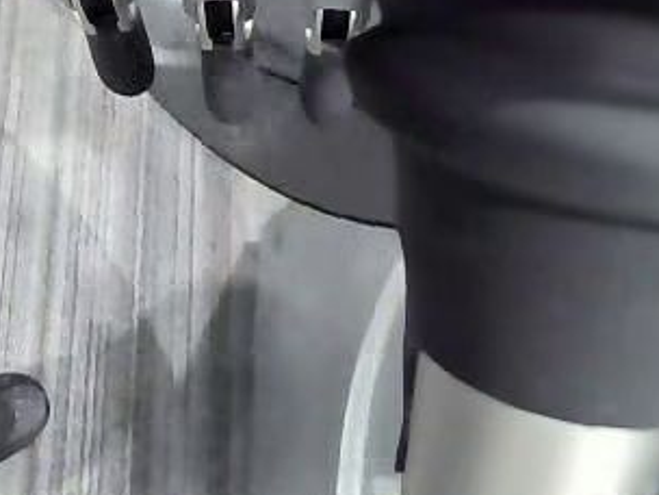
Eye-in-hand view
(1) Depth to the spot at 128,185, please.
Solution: 0.617 m
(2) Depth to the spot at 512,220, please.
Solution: 0.062 m
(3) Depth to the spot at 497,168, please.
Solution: 0.058 m
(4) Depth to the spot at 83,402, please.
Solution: 0.568 m
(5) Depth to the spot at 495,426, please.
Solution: 0.076 m
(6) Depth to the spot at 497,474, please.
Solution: 0.079 m
